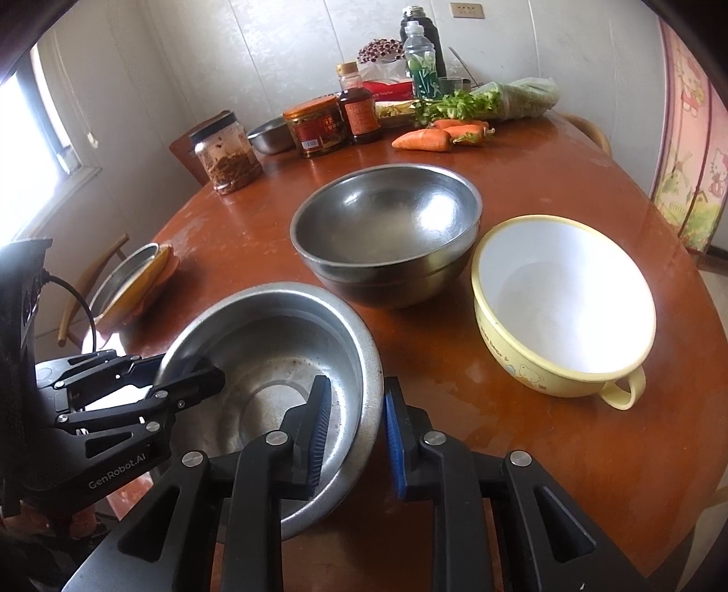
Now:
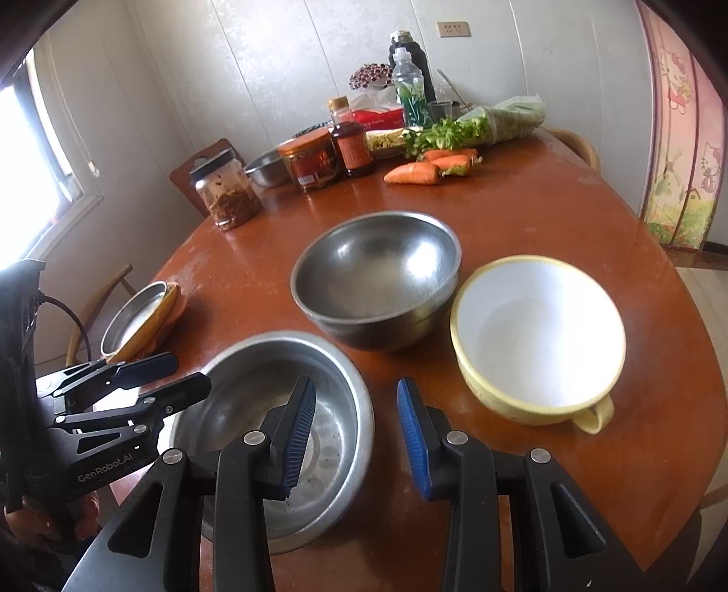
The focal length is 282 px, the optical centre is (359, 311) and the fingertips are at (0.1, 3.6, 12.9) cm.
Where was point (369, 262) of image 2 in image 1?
[378, 212]
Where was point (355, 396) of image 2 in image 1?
[362, 359]
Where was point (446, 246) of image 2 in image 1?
[463, 199]
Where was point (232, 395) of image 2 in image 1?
[219, 355]
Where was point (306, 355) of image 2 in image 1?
[305, 310]
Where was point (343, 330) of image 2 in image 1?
[348, 278]
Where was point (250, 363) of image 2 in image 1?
[241, 320]
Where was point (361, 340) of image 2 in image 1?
[368, 290]
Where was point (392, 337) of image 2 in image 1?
[404, 288]
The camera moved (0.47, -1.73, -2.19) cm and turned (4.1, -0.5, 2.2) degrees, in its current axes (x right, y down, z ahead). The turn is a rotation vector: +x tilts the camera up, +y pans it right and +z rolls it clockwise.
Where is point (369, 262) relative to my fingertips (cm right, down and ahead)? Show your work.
Same point in image 1: (378, 212)
Lens distortion: too large to triangulate
Depth by eye ≈ 22.3 cm
Right of the camera = (x − centre x) × depth / focal length = (369 − 359) × 22.3 / 282 = 0.8 cm
Down from the camera = (y − centre y) × depth / focal length = (262 − 311) × 22.3 / 282 = -3.9 cm
Offset = (right, down, depth) − fingertips = (0.8, -3.9, 22.3) − (0.1, 3.6, 12.9) = (0.7, -7.5, 9.4) cm
If I closed now, would that point be between the fingertips? no
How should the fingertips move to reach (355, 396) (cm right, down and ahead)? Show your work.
Same point in image 1: (362, 359)
Lens distortion: too large to triangulate
Depth by eye ≈ 14.3 cm
Right of the camera = (x − centre x) × depth / focal length = (355 − 359) × 14.3 / 282 = -0.2 cm
Down from the camera = (y − centre y) × depth / focal length = (396 − 311) × 14.3 / 282 = 4.3 cm
Offset = (right, down, depth) − fingertips = (-0.2, 4.3, 14.3) − (0.1, 3.6, 12.9) = (-0.3, 0.7, 1.4) cm
If I closed now, would that point be between the fingertips? maybe
